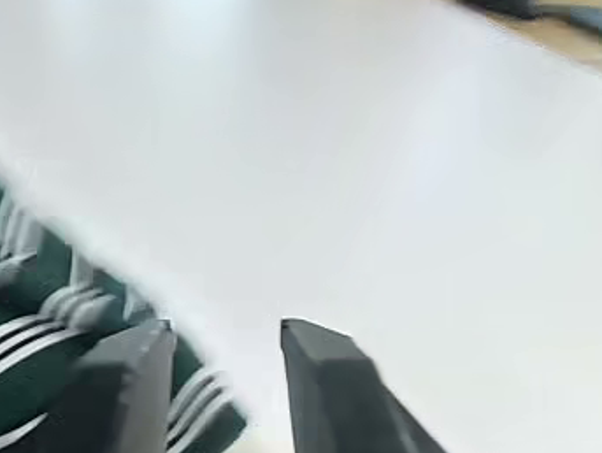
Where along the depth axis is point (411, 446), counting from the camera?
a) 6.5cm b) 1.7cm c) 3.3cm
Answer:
a
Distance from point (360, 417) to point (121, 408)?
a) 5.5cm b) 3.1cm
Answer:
b
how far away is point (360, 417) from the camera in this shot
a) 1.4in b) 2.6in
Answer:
b
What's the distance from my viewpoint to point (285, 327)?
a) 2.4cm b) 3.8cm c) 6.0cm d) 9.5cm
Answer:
d
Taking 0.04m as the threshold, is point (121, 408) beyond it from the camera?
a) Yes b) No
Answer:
a
